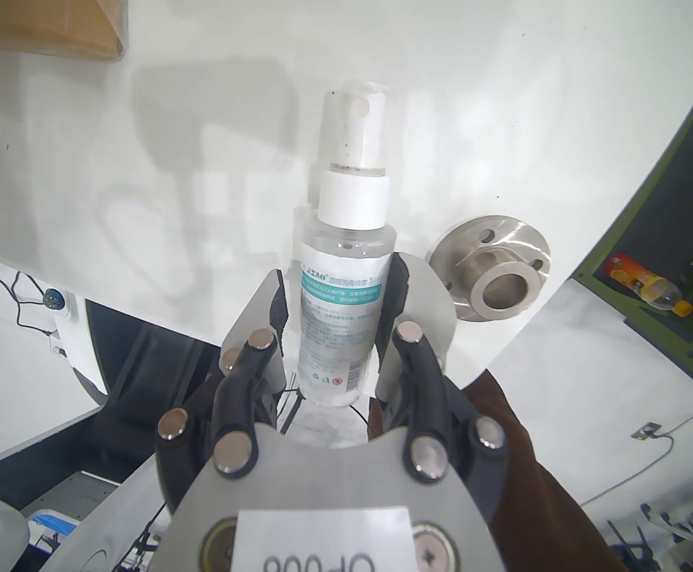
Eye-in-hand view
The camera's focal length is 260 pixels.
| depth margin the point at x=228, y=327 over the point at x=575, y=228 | 5.2 cm. |
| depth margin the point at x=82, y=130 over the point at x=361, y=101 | 3.1 cm. |
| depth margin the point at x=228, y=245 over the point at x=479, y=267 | 2.9 cm. |
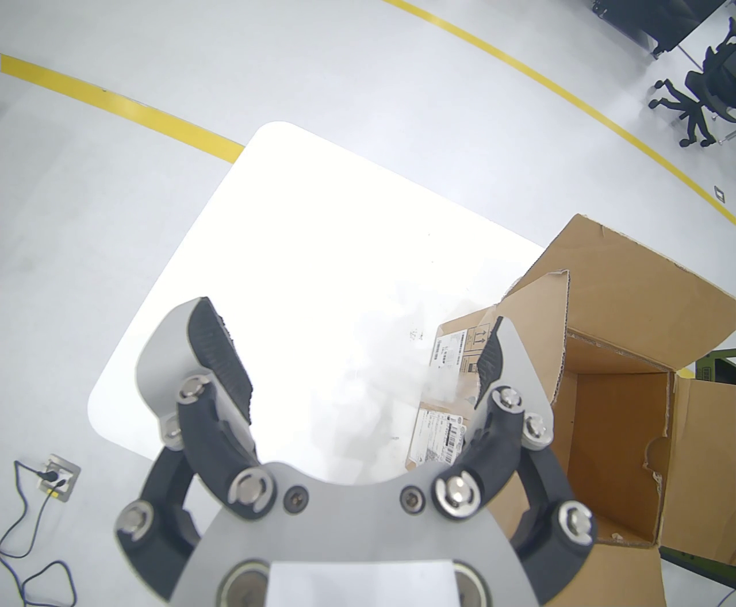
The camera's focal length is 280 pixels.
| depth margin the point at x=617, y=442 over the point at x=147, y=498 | 32.2 cm. |
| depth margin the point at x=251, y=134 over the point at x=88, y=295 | 25.1 cm. |
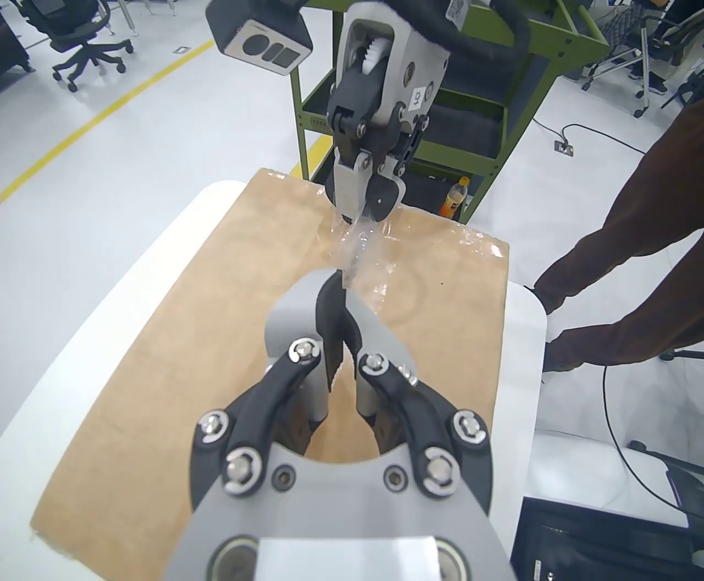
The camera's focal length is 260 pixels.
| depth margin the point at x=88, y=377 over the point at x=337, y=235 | 8.7 cm. |
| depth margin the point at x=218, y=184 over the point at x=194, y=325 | 27.7 cm. |
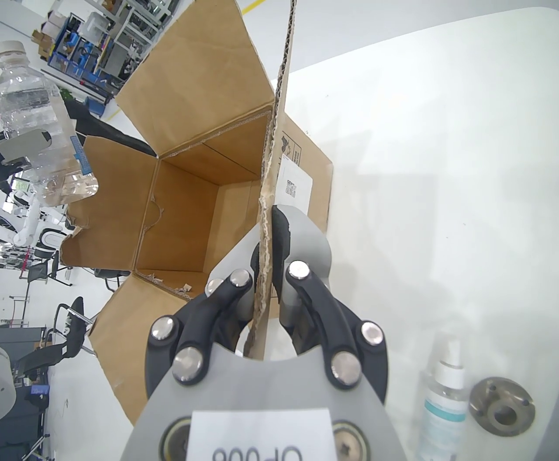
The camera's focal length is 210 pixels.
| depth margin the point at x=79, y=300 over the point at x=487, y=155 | 162.3 cm. |
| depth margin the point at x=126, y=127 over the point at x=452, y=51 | 321.9 cm. |
